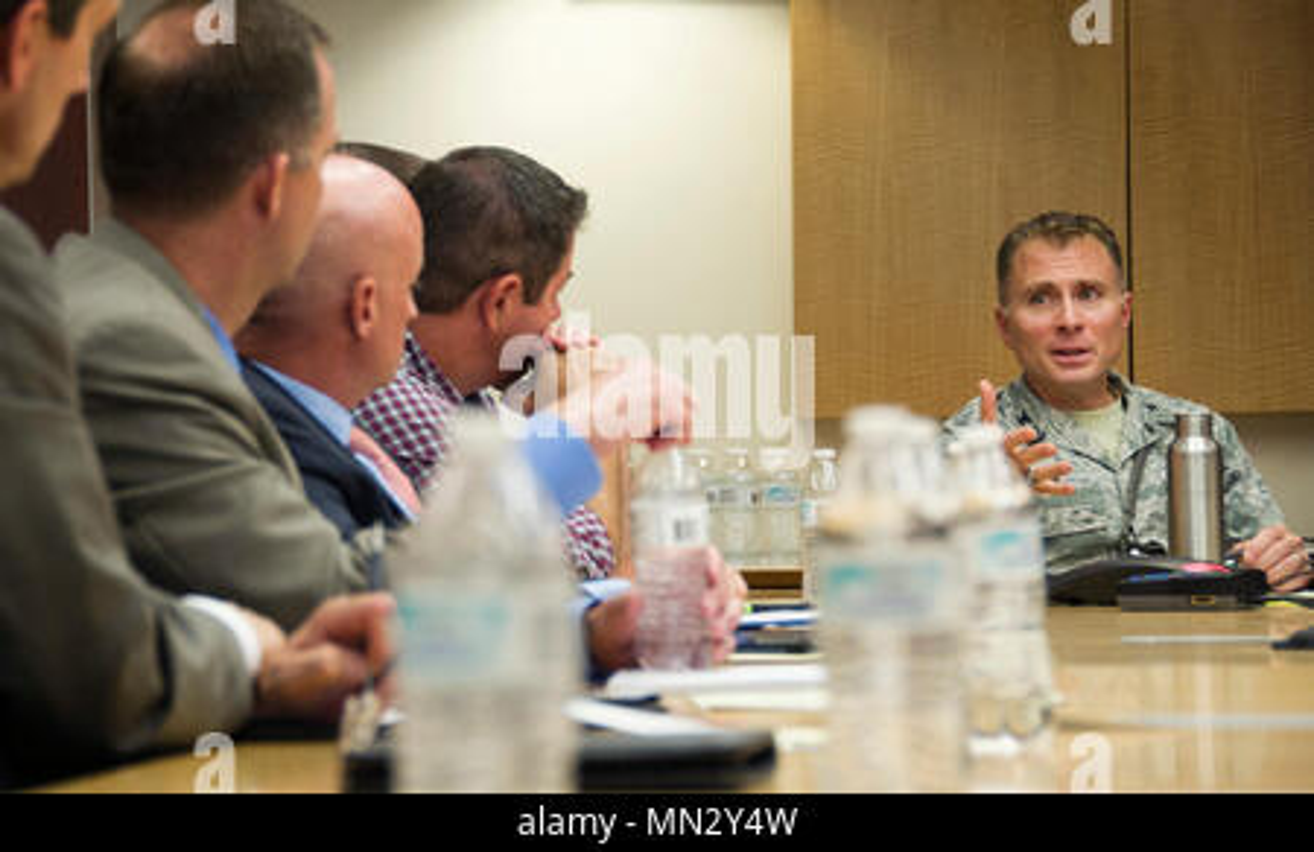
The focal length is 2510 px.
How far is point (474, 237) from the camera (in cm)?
412.6
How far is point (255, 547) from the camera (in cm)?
264.7
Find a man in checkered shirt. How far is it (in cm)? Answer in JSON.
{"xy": [483, 310], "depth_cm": 415.1}
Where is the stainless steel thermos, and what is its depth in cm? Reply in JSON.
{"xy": [1195, 491], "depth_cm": 408.7}
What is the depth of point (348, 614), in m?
2.529
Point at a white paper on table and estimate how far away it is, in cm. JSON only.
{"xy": [716, 681], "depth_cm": 287.2}
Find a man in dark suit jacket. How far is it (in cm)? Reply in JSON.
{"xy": [343, 345], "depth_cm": 321.0}
